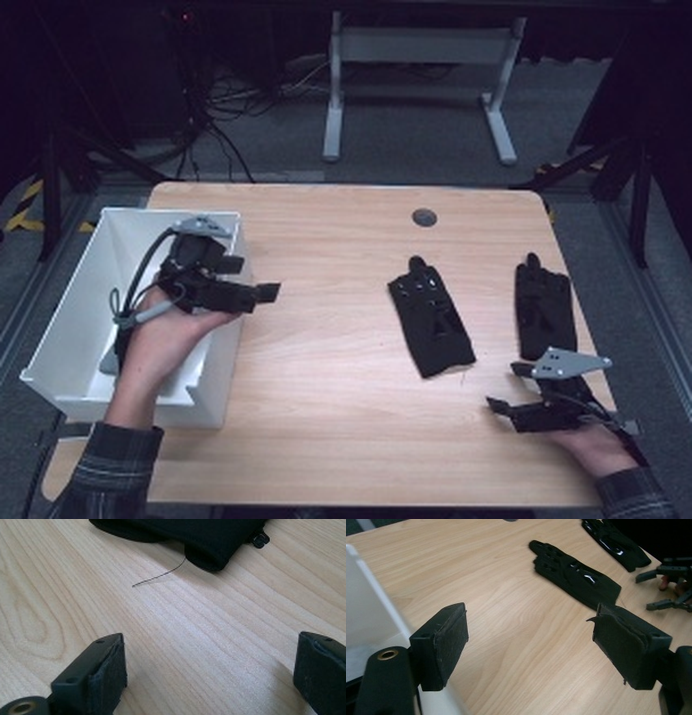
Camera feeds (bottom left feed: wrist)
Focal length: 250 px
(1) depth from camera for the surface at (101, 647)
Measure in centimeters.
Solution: about 8 centimeters
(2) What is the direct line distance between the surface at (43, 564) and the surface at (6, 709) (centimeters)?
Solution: about 11 centimeters
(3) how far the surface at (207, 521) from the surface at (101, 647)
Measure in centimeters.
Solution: about 9 centimeters
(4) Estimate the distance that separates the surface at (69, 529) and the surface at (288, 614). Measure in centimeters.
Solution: about 14 centimeters
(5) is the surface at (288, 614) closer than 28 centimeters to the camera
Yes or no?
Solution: yes
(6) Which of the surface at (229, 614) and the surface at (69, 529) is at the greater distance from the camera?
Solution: the surface at (69, 529)
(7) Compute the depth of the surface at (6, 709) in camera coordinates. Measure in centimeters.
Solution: about 6 centimeters
